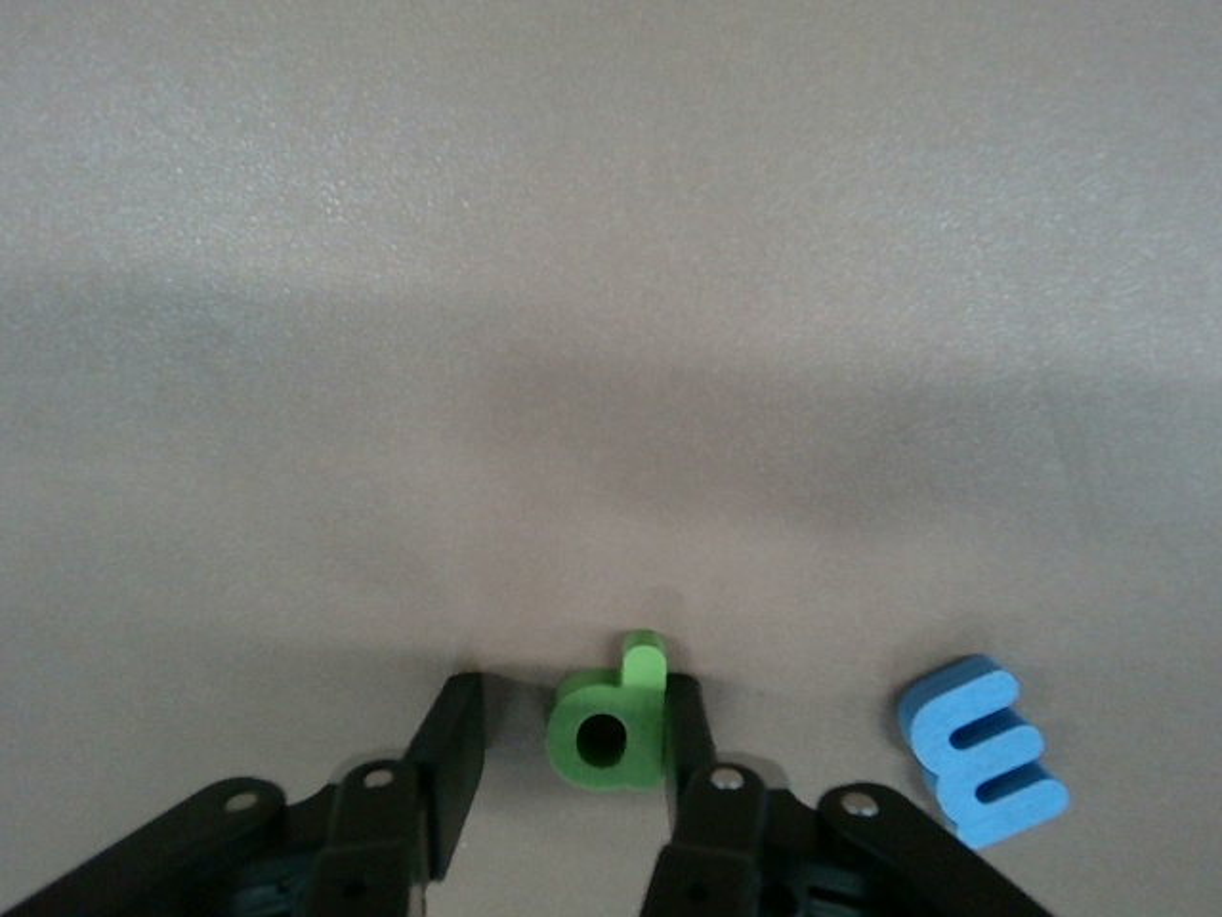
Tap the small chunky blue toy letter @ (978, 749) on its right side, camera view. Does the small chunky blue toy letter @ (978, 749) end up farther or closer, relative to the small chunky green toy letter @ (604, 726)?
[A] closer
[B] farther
A
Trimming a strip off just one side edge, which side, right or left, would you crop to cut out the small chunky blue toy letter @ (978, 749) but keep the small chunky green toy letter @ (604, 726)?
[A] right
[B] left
A
